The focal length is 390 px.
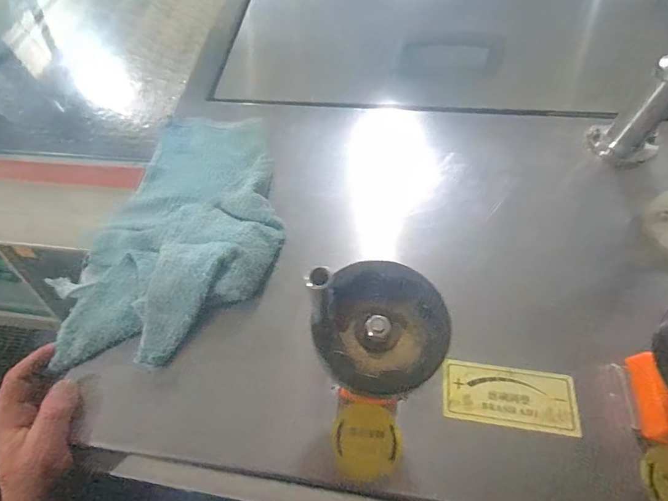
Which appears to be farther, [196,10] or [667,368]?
[196,10]

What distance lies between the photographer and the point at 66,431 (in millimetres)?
323

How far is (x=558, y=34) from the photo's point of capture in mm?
729

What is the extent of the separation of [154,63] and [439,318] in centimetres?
97.7

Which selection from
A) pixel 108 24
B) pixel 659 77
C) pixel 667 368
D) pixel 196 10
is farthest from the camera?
pixel 196 10

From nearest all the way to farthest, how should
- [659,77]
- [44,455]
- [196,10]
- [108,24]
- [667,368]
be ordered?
1. [667,368]
2. [44,455]
3. [659,77]
4. [108,24]
5. [196,10]

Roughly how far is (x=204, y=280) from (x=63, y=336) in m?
0.144

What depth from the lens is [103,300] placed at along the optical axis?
0.372 meters

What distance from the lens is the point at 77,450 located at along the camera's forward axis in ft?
1.063

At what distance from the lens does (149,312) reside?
1.174 feet

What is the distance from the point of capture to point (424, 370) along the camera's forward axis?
269 millimetres

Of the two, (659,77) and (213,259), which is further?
(659,77)

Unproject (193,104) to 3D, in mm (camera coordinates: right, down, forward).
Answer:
(-200, -206, 540)

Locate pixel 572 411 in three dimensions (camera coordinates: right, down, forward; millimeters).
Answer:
(199, 135, 340)

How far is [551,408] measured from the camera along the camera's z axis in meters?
0.343

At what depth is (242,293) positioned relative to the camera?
370 mm

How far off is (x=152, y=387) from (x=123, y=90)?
3.176 ft

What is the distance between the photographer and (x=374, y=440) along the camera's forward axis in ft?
1.064

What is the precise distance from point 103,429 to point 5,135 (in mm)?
626

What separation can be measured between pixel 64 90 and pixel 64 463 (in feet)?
2.958

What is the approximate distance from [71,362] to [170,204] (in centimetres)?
19.3

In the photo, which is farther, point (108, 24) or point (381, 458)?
point (108, 24)

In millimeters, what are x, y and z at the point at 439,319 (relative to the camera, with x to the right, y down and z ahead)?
(74, 49, 283)
